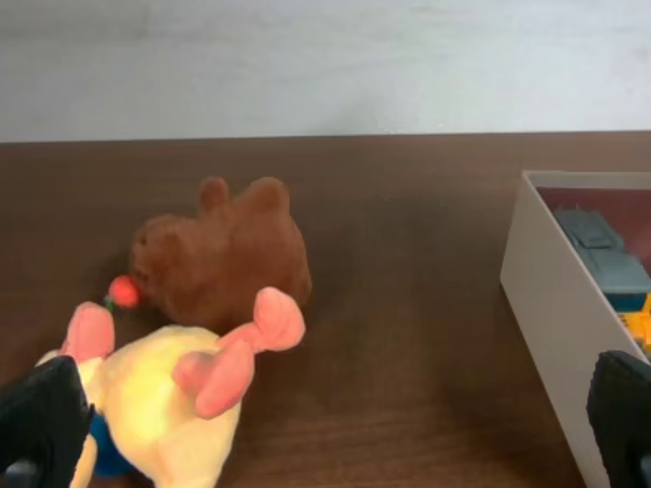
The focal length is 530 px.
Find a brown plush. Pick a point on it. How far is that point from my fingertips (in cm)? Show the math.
Where the fingertips would meet: at (338, 382), depth: about 9.5 cm
Brown plush: at (213, 257), depth: about 32.4 cm
Ahead = object depth - fingertip depth = 32.4 - 9.5 = 22.9 cm
Right of the fingertips: about -7.8 cm
Down from the fingertips: about 0.5 cm
Total distance = sqrt(ahead^2 + right^2 + down^2) = sqrt(22.9^2 + (-7.8)^2 + 0.5^2) = 24.2 cm
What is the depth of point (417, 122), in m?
0.633
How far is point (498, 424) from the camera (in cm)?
29.0
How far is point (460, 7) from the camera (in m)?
0.574
